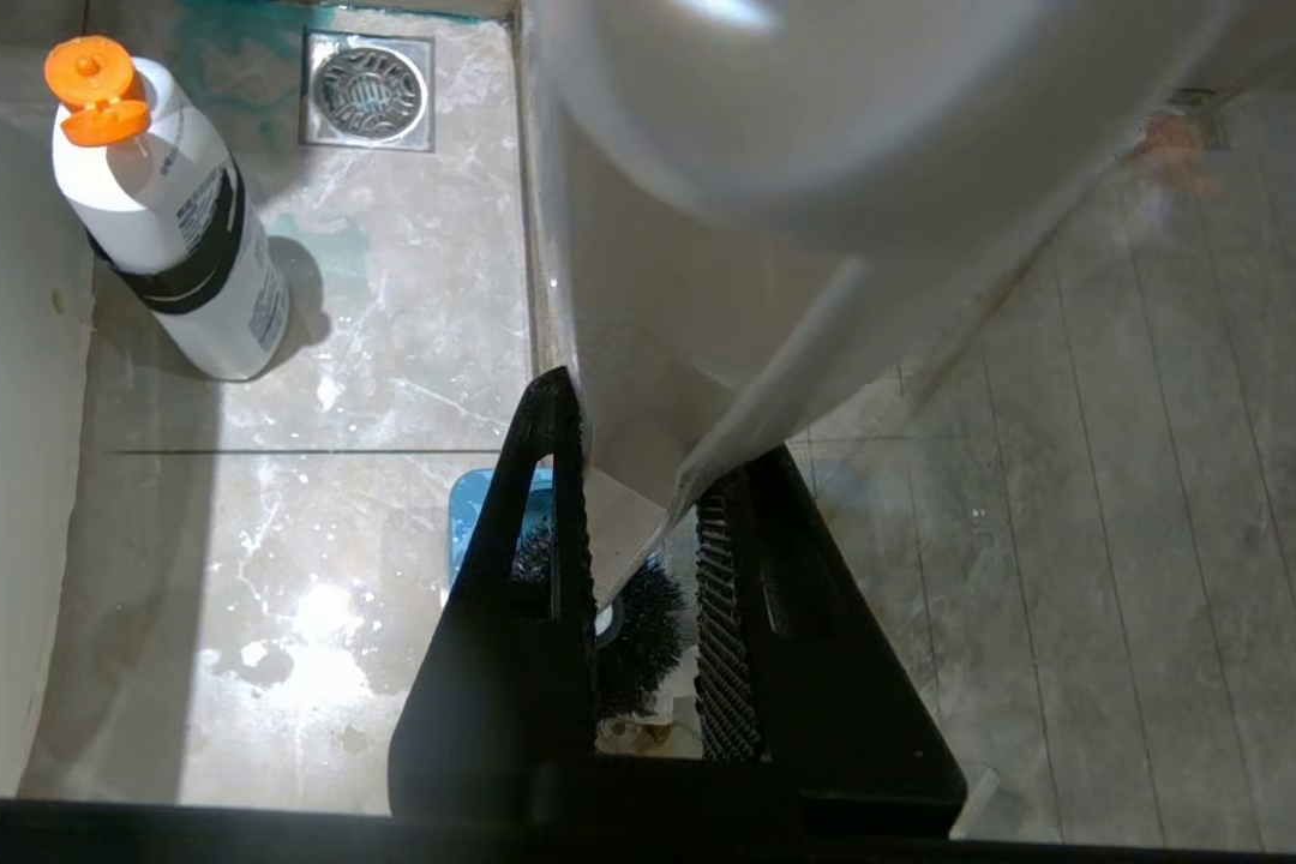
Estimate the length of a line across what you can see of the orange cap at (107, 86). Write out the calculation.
Real span ≈ 2.8 cm
Endpoints: (62, 102), (136, 76)
Span in pixels = √((136 − 62)² + (102 − 76)²) = 78 px
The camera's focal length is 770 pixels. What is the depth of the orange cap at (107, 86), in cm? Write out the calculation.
Depth = focal length × real span / span in pixels = 770 × 2.8 / 78 = 27.6 cm
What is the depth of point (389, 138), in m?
0.60
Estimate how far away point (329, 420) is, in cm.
54.1
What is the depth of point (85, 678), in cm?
47.7
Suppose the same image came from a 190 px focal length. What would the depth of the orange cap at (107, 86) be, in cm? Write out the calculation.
Depth = focal length × real span / span in pixels = 190 × 2.8 / 78 = 6.8 cm
